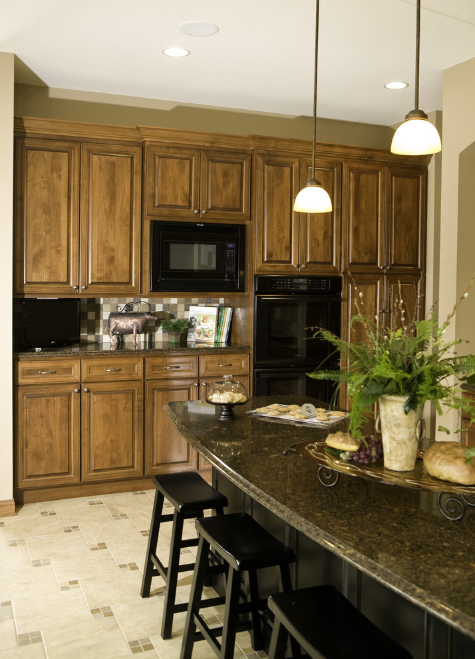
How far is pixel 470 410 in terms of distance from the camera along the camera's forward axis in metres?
1.69

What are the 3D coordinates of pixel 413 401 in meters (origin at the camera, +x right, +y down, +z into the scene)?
(0.50, 0.20, 1.75)

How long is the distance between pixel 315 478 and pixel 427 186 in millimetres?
3770

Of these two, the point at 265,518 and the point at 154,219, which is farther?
the point at 154,219

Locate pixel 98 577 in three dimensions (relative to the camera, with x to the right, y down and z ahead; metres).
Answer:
(-0.69, 1.24, 3.09)

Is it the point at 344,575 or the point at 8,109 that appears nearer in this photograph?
the point at 344,575

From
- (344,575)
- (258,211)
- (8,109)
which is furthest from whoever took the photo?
(258,211)

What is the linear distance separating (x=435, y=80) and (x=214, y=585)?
346 cm

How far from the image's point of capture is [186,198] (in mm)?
4371

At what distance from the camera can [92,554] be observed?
3342 mm

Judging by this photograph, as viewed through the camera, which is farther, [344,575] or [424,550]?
[344,575]

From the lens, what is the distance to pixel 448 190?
161 inches

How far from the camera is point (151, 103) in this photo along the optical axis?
4.70 metres

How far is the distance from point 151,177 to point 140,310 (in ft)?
3.47

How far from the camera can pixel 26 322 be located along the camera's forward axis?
4.12 m

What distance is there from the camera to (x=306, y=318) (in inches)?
185

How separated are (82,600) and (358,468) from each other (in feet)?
5.73

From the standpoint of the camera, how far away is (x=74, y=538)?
3535mm

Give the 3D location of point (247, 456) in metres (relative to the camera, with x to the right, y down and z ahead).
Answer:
(0.03, 0.43, 2.09)

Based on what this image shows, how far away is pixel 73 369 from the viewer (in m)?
4.07

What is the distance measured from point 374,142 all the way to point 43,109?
9.08ft

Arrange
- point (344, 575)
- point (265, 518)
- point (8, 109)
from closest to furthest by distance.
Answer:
1. point (344, 575)
2. point (265, 518)
3. point (8, 109)

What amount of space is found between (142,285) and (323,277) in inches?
54.5
